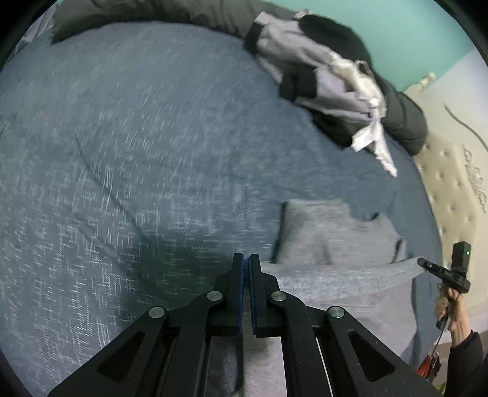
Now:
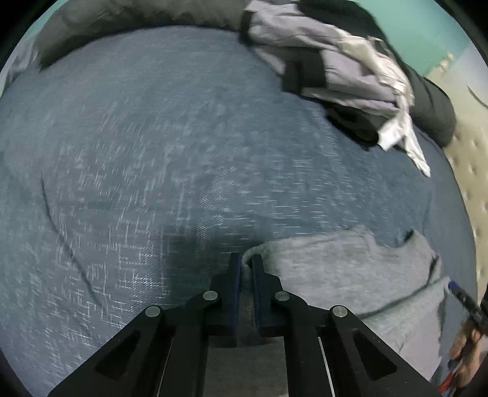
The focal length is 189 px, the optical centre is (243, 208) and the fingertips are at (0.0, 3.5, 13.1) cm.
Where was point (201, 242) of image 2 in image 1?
[237, 195]
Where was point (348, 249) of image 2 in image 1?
[331, 212]
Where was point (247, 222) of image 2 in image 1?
[265, 186]
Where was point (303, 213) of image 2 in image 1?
[298, 186]
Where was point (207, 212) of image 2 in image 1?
[238, 176]
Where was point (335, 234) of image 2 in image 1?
[321, 201]
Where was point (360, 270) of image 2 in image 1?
[340, 229]
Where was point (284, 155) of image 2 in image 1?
[285, 146]
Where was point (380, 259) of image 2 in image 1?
[353, 228]
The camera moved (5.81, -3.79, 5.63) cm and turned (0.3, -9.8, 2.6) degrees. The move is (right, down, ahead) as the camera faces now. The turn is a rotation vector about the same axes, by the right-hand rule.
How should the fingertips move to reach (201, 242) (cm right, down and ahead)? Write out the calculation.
Same point in image 1: (237, 195)
Lens distortion: small
With the camera's turn undone = (237, 195) rotated by (-0.3, 9.8, -2.6) degrees = (269, 195)
Disparity in x = 269 − 201 = 68 px
Pixels from centre = 269 − 243 = 26 px
Depth = (focal length × move right − pixels from centre × move ahead) / disparity = (189 × 5.81 − 26 × 5.63) / 68 = (1098.09 − 146.38) / 68 = 951.71 / 68 = 14.0 cm
Right of the camera = (x − centre x) × depth / focal length = (201 − 243) × 14.0 / 189 = -3.1 cm
Down from the camera = (y − centre y) × depth / focal length = (242 − 208) × 14.0 / 189 = 2.5 cm
From the fingertips = (right, down, depth) − fingertips = (-3.1, 2.5, 14.0) − (0.0, 3.5, 13.1) = (-3.1, -1.0, 0.9) cm
Would the fingertips close on that exact spot? maybe
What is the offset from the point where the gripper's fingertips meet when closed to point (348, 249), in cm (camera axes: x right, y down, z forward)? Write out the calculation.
Same point in image 1: (331, 212)
Lens distortion: too large to triangulate
Depth by eye ≈ 15.8 cm
Right of the camera ≈ 10.1 cm
Down from the camera ≈ 3.9 cm
From the fingertips = (right, down, depth) − fingertips = (10.1, 3.9, 15.8) − (0.0, 3.5, 13.1) = (10.1, 0.4, 2.7) cm
Would the fingertips close on that exact spot? no
